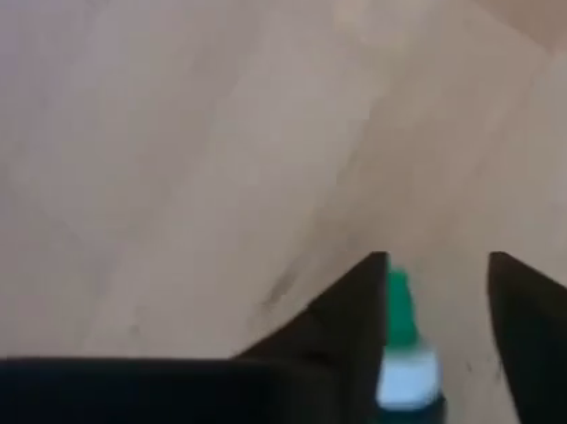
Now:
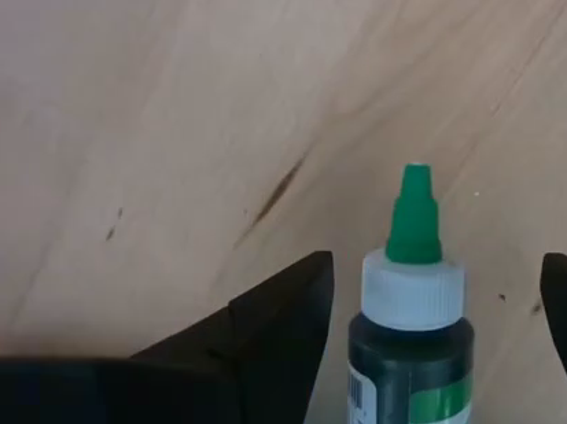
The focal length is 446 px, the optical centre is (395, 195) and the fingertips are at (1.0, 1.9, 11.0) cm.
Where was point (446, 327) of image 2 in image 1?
[427, 406]
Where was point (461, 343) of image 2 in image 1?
[437, 414]
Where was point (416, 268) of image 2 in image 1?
[402, 355]
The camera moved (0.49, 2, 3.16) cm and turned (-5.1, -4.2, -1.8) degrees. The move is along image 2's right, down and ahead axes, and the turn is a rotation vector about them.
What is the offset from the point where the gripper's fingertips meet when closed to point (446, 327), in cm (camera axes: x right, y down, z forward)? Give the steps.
In image 1: (427, 406)
Lens distortion: small
With the camera's turn undone = (427, 406) rotated by (5.1, 4.2, 1.8) degrees = (452, 362)
Parallax in y = 362 - 327 = 35 px
Pixels from centre = 362 - 195 = 167 px
Depth = (focal length · move down - pixels from centre · move ahead) / parallax = (446 · 2 - 167 · 3.16) / 35 = (892 - 527.72) / 35 = 364.28 / 35 = 10.4 cm
Right of the camera = (x - centre x) · depth / focal length = (446 - 395) · 10.4 / 446 = 1.2 cm
Down from the camera = (y - centre y) · depth / focal length = (327 - 195) · 10.4 / 446 = 3.1 cm
Offset = (right, down, depth) - fingertips = (1.2, 3.1, 10.4) - (1.0, 1.9, 11.0) = (0.2, 1.2, -0.6) cm
Between the fingers? yes
